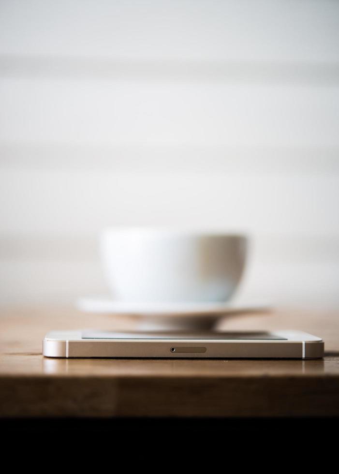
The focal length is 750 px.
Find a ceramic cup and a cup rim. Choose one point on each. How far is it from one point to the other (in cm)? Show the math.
Ceramic cup: at (171, 265), depth ≈ 46.5 cm
Cup rim: at (173, 231), depth ≈ 46.8 cm
Difference in the image plane ≈ 2.1 cm
Depth difference = 46.8 − 46.5 = 0.3 cm
Straight-line distance = √(difference in the image plane² + depth difference²) = √(2.1² + 0.3²) = 2.1 cm
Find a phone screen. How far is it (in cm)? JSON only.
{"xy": [180, 335], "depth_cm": 38.1}
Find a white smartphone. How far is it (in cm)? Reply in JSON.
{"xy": [182, 345], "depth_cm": 35.7}
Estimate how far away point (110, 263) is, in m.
0.490
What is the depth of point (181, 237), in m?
0.463
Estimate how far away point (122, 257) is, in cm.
47.8
